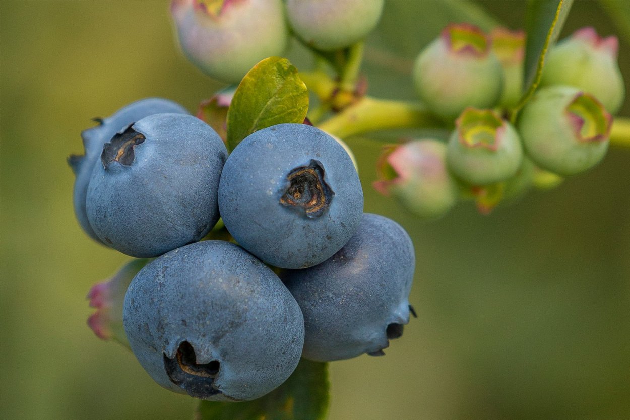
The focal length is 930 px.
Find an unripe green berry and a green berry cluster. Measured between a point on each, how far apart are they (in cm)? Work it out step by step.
Unripe green berry: pixel (564, 129), depth ≈ 10.0 cm
Green berry cluster: pixel (488, 126), depth ≈ 10.3 cm
Difference across the image ≈ 0.8 cm
Depth difference = 10.3 - 10.0 = 0.3 cm
Total distance = sqrt(difference across the image^2 + depth difference^2) = sqrt(0.8^2 + 0.3^2) = 0.9 cm
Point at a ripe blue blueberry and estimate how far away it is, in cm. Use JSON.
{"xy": [213, 322], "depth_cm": 7.9}
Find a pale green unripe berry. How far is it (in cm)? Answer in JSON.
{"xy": [458, 72], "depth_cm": 10.5}
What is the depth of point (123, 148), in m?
0.08
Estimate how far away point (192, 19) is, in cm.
10.1
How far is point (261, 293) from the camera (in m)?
0.08
